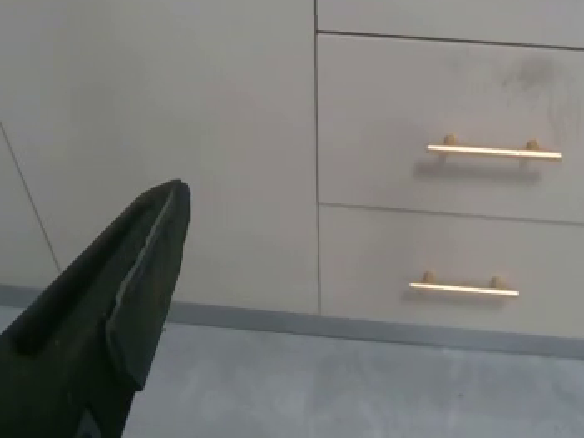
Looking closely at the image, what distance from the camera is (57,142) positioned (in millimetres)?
736

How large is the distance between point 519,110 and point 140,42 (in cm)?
43.3

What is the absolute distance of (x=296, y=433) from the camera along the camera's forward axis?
0.816 meters

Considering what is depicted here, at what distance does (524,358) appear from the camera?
0.867 metres

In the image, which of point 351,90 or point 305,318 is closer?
point 351,90

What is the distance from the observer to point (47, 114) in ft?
2.330

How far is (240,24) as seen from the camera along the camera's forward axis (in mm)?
591

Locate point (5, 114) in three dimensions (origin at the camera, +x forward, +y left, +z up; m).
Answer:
(0.722, 0.352, 0.132)

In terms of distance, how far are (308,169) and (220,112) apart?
12.7cm

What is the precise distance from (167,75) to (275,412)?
20.20 inches

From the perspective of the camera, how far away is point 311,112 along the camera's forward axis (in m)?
0.642

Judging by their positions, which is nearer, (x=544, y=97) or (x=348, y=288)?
(x=544, y=97)

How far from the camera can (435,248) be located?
0.738m

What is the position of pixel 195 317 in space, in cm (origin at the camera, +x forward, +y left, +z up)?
(96.9, 16.1, -16.9)

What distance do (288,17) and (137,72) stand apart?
19.4cm

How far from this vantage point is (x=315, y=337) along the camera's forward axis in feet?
3.075

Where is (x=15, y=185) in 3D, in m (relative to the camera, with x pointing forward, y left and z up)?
(0.799, 0.376, 0.047)

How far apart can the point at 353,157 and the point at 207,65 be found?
0.659ft

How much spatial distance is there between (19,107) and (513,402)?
0.807 meters

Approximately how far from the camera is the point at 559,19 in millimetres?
523
